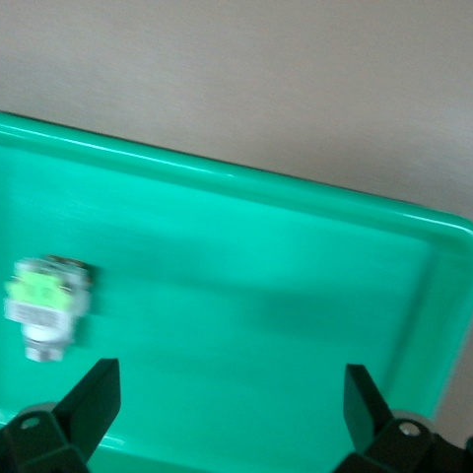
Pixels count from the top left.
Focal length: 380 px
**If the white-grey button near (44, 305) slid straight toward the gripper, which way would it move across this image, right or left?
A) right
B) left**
A

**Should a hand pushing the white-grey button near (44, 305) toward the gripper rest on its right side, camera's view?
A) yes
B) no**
B

